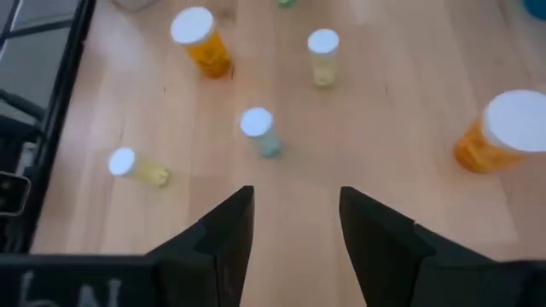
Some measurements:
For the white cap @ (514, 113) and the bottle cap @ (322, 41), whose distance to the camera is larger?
the bottle cap
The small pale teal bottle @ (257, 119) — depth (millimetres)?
225 millimetres
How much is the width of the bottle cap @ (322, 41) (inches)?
1.0 inches
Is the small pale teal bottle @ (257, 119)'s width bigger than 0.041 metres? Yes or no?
no
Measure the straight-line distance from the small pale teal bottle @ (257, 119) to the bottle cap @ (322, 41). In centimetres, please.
9.0 centimetres
